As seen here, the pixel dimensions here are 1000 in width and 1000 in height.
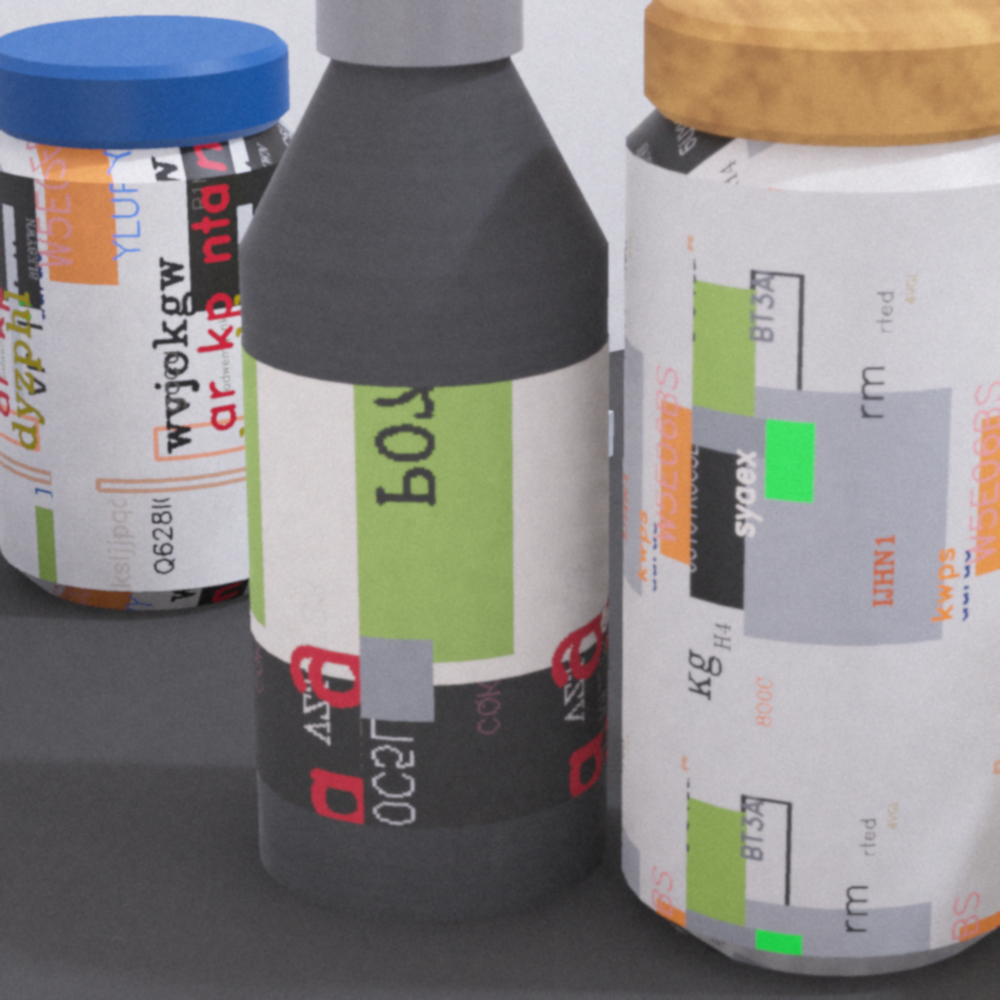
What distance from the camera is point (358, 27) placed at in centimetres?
43.9

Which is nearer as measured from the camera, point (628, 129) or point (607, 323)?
point (607, 323)

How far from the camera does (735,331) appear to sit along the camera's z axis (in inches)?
16.46

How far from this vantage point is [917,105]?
40.6 centimetres

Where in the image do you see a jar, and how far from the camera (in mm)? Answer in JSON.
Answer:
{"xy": [814, 480], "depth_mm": 420}

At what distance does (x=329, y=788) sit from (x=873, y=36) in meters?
0.14

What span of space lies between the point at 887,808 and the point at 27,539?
0.702 feet

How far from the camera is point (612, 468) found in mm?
670

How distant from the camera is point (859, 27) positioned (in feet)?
1.34

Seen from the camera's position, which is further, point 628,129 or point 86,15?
point 628,129

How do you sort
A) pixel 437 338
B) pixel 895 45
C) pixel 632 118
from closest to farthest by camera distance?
pixel 895 45 < pixel 437 338 < pixel 632 118

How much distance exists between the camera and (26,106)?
564mm

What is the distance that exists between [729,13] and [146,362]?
0.18 meters

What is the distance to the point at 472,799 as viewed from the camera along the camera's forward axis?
462 millimetres

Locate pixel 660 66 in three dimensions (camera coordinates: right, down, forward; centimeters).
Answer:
(2.2, -5.8, 42.3)

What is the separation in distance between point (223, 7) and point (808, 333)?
0.29 meters

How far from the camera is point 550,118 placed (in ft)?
2.39

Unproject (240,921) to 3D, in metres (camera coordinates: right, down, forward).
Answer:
(-0.039, 0.063, 0.468)
